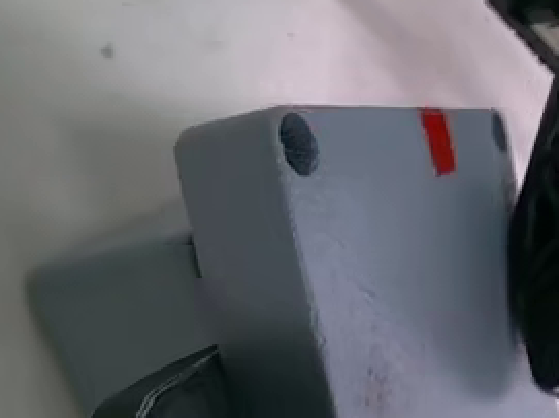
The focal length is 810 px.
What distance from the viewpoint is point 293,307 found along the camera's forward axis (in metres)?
0.09

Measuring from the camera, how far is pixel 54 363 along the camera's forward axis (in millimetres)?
132

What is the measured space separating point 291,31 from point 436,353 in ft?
0.34

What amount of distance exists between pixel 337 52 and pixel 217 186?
12.5cm

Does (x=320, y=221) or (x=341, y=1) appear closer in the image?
(x=320, y=221)

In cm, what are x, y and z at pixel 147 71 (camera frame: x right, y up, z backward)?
(-2.4, 2.5, -15.9)

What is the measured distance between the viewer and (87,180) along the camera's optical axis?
0.472 ft

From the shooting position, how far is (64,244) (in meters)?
0.14

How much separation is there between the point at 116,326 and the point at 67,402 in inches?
0.93

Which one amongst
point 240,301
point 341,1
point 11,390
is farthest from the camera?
point 341,1

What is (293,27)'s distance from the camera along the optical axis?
195 mm

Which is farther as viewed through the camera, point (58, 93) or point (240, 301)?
point (58, 93)

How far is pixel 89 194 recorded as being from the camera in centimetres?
14.4

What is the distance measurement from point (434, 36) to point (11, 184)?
15.0 cm

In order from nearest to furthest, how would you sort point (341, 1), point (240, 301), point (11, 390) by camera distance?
point (240, 301) < point (11, 390) < point (341, 1)

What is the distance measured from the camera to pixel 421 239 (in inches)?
4.46

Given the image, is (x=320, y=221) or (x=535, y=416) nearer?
(x=320, y=221)

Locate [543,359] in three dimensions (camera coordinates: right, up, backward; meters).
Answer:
(0.043, -0.024, -0.124)

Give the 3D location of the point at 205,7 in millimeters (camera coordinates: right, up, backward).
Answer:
(-14, 41, -174)

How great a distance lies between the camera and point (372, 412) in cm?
9.6

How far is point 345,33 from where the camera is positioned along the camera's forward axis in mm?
211

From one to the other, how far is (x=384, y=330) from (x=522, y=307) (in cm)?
4.0
